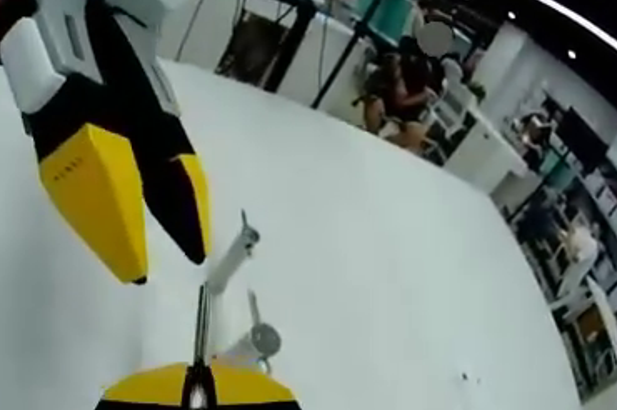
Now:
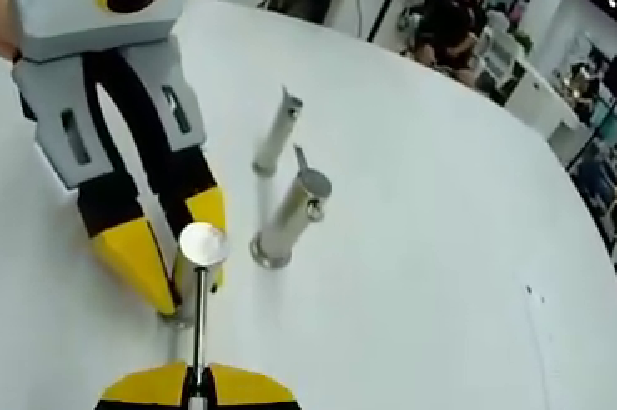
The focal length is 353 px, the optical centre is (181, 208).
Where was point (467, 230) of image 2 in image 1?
[406, 325]
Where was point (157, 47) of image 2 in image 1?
moved
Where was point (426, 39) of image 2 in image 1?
[379, 90]
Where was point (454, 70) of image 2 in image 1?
[403, 122]
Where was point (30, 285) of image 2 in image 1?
out of view
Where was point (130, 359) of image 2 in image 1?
out of view
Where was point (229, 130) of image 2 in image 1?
hidden
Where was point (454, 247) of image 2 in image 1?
[391, 345]
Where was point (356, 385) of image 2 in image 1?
out of view
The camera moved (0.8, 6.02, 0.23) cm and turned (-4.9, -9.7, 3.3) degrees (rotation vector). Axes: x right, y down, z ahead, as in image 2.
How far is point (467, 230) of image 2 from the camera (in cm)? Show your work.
Same point in image 1: (406, 325)
Lens distortion: too large to triangulate
Estimated depth ≈ 25.6 cm
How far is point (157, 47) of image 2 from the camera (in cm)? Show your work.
Same point in image 1: it moved, so can't triangulate
Estimated depth ≈ 16.5 cm
